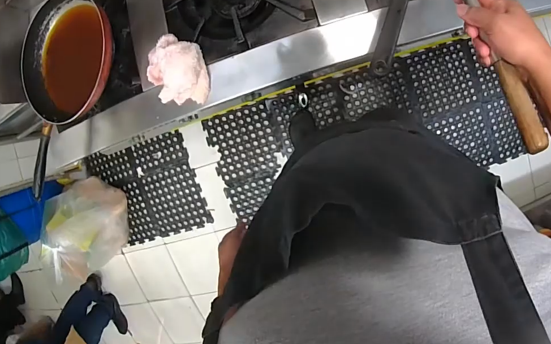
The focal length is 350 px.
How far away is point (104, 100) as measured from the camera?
27.70 inches

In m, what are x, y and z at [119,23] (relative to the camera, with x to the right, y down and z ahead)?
(-0.364, -0.299, 0.664)

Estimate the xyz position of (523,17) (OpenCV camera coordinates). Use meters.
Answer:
(0.274, -0.172, 0.290)

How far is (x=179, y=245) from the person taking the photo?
1601mm

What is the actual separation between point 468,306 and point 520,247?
2.30 inches

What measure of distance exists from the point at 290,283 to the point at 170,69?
0.499 meters

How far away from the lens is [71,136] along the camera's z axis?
0.770m

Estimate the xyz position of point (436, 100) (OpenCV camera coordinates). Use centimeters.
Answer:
(65.4, -28.8, 129.4)

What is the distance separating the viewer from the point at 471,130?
1.288 meters

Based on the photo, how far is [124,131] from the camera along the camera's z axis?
799mm

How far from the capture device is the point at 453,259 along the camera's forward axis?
198 millimetres

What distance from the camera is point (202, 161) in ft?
4.935

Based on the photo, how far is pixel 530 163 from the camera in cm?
128.4

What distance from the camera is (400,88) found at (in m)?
1.303
